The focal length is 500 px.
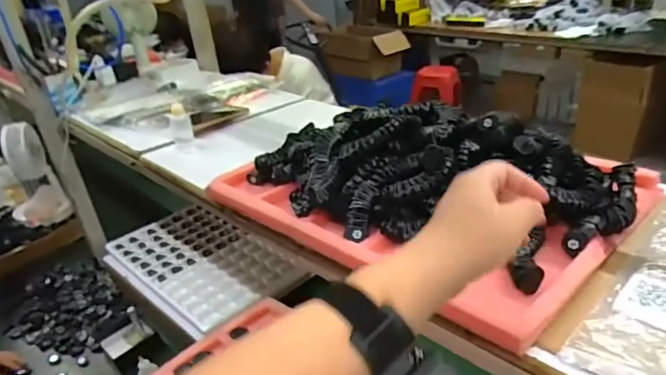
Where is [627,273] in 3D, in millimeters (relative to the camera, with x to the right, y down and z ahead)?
(299, 88, 489)

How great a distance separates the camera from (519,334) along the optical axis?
1.346 ft

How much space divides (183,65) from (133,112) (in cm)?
35.2

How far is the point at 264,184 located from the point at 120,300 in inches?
28.22

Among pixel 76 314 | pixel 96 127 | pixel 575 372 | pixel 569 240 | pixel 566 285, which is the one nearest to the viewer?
pixel 575 372

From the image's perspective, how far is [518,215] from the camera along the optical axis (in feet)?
1.11

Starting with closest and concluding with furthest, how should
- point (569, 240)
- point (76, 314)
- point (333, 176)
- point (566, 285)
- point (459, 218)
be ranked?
1. point (459, 218)
2. point (566, 285)
3. point (569, 240)
4. point (333, 176)
5. point (76, 314)

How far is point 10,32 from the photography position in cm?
101.1

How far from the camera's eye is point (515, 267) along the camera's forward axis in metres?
0.49

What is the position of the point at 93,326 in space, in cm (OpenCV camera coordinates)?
(-56.0, 32.8, 117.5)

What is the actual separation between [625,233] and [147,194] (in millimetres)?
1547

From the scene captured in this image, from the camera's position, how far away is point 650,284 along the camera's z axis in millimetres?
465

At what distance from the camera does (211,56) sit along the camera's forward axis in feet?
4.44

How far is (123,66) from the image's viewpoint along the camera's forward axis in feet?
4.08

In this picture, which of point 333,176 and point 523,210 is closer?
point 523,210

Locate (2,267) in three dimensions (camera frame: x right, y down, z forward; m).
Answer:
(-0.919, 0.227, 1.419)

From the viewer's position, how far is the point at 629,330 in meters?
0.43

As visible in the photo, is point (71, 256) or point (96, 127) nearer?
point (96, 127)

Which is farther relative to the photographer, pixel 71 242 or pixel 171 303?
pixel 71 242

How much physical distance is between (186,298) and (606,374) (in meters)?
0.92

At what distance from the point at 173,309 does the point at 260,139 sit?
420mm

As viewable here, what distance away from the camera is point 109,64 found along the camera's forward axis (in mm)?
1226

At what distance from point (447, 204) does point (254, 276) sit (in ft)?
2.84
